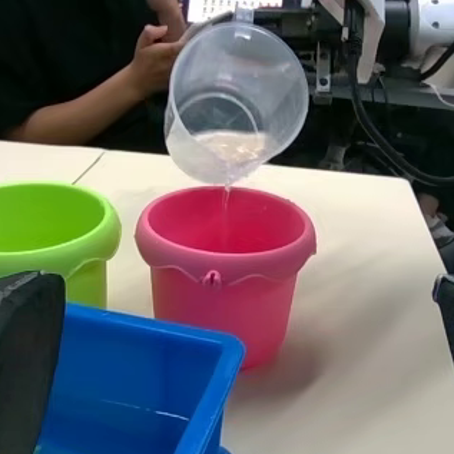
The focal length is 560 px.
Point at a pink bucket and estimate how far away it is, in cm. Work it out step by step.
Pixel: (225, 268)
Edges: (137, 238), (292, 293)
Size in pixels = sqrt((292 - 137)^2 + (293 - 238)^2) = 164 px
Actual size ≈ 10.1 cm
Depth = focal length * actual size / size in pixels = 560 * 10.1 / 164 = 34.5 cm
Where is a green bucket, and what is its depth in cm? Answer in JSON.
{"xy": [2, 231], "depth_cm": 38.9}
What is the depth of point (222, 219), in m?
0.404
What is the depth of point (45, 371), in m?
0.089
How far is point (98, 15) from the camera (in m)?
1.016
